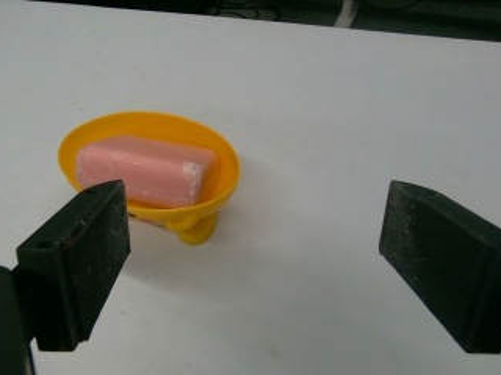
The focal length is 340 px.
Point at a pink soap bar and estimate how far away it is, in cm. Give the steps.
Location: (163, 167)
Edges: (77, 159), (208, 182)
Size in the image = sqrt((208 - 77)**2 + (182 - 159)**2) = 133 px
Physical size ~ 7.7 cm
Distance = focal length * physical size / size in the image = 340 * 7.7 / 133 = 19.7 cm
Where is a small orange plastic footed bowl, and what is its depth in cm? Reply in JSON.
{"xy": [188, 221], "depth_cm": 19.8}
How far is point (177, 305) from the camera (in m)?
0.21
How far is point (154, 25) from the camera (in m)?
0.42
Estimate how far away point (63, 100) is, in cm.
35.0
